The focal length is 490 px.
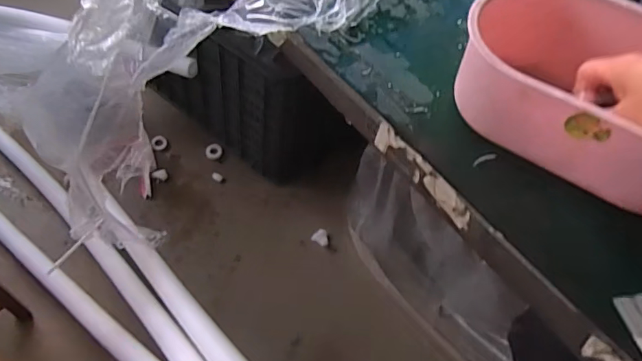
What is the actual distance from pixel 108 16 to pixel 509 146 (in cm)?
49.0

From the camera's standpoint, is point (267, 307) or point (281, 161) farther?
point (281, 161)

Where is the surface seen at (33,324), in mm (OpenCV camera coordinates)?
(-604, 305, 973)

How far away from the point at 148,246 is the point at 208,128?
1.433 ft

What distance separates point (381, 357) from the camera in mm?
1063

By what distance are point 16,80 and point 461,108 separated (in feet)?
3.893

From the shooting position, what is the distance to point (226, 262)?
1.117 meters

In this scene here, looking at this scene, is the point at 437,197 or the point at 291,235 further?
the point at 291,235

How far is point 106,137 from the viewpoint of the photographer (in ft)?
2.418

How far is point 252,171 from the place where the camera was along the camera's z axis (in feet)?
4.078

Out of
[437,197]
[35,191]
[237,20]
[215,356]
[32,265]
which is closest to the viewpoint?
[437,197]

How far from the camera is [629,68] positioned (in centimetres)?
39.4

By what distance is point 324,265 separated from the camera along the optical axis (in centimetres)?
114.6

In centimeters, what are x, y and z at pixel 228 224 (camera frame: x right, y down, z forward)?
(-22.1, 10.6, 115.9)

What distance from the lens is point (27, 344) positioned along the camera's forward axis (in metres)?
0.963

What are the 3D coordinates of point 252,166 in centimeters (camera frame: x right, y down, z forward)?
(-17.8, -3.6, 124.9)

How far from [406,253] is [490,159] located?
2.151 feet

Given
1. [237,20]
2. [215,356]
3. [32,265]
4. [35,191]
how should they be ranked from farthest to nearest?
1. [35,191]
2. [32,265]
3. [215,356]
4. [237,20]

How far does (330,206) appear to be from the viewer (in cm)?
120.0

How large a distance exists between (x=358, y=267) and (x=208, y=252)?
343 millimetres

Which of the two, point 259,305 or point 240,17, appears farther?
point 259,305

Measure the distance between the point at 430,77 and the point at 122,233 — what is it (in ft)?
2.255

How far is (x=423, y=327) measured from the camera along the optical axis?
3.567 feet
